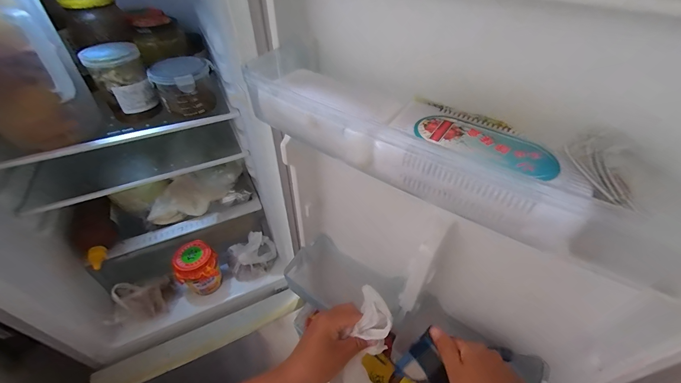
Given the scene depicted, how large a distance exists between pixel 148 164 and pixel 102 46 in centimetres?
22.5

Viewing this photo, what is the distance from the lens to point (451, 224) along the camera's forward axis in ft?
1.09

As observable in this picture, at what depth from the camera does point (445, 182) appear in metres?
0.19

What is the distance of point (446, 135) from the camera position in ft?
0.67

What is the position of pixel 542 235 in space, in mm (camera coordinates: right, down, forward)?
(117, 26, 170)

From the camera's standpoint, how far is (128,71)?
1.733 feet

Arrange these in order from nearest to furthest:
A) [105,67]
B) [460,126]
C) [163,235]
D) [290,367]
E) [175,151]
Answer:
[460,126]
[290,367]
[105,67]
[175,151]
[163,235]

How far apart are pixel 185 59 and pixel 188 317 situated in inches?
23.55

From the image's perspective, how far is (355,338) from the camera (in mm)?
395

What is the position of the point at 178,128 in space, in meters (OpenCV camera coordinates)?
(-0.302, -0.117, 0.545)

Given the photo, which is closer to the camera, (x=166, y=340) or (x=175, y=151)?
(x=175, y=151)

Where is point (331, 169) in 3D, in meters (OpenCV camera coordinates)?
(-0.013, -0.034, 0.446)

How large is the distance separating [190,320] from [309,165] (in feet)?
1.89

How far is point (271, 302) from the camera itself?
79.9 centimetres

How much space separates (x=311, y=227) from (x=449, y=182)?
339 millimetres

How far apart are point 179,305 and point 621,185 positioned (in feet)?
2.81

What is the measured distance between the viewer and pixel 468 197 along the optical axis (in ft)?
0.61

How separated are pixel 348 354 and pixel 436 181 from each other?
297 mm

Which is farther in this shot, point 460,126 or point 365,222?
point 365,222

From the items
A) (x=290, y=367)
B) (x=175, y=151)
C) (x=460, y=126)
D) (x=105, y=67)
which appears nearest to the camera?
(x=460, y=126)

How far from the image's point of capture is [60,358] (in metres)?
0.64

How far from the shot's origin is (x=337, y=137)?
224 mm

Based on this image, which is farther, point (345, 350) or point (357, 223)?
point (357, 223)
